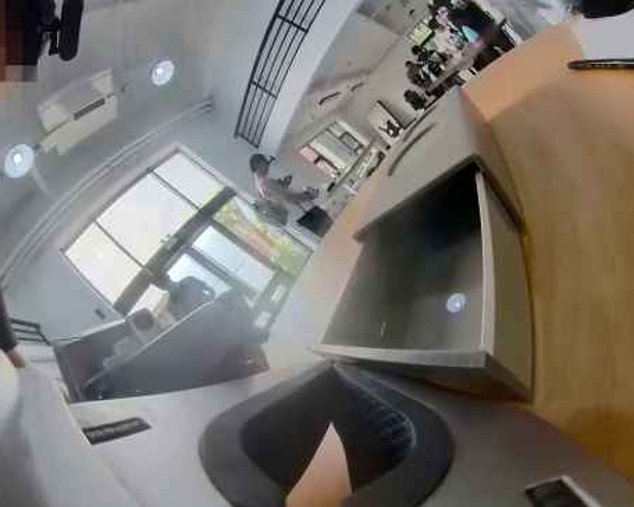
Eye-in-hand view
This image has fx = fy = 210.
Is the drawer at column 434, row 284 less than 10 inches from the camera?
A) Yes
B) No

A) Yes

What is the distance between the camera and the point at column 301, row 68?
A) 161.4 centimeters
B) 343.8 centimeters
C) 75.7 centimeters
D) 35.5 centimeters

B) 343.8 centimeters

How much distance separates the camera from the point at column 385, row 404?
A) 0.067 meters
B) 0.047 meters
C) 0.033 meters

A) 0.067 meters

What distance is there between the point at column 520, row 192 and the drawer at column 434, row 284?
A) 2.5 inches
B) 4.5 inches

B) 4.5 inches

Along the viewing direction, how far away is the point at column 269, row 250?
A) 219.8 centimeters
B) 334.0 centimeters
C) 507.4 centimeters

C) 507.4 centimeters

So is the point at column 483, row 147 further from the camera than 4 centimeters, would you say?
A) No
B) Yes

B) Yes

